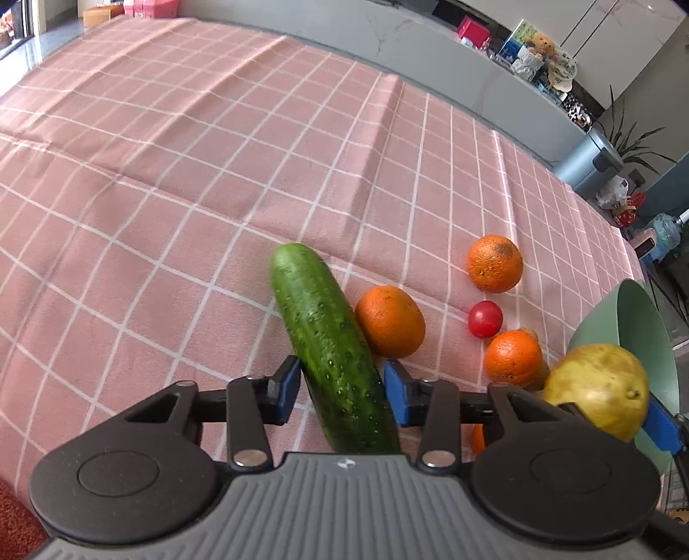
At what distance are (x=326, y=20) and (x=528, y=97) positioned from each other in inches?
41.53

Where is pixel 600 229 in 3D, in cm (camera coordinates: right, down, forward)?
(45.0, -10.9, 42.4)

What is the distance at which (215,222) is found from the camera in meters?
0.197

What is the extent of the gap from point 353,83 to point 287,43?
129 mm

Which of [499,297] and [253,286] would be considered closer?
[253,286]

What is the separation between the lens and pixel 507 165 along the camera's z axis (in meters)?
0.370

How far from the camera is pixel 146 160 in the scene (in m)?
0.199

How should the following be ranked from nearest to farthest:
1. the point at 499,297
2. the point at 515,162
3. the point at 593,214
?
the point at 499,297, the point at 515,162, the point at 593,214

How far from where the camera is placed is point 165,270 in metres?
0.172

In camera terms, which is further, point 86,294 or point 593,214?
point 593,214

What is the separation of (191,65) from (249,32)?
0.145 metres

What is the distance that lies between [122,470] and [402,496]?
58mm

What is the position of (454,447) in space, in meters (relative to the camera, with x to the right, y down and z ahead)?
(0.025, 0.036, 0.064)

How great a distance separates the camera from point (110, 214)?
0.171 meters

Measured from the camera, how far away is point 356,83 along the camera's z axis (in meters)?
0.341

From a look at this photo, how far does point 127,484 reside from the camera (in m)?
0.045

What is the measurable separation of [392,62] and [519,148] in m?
1.227

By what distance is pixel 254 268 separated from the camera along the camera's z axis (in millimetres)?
192

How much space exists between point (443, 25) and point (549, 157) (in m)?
0.936

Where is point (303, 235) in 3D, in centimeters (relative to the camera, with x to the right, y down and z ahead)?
(-2.8, -3.8, 21.4)

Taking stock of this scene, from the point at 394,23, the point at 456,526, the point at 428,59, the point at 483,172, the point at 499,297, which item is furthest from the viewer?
the point at 428,59

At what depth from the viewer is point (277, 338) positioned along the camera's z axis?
0.589ft

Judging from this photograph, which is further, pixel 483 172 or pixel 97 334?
pixel 483 172
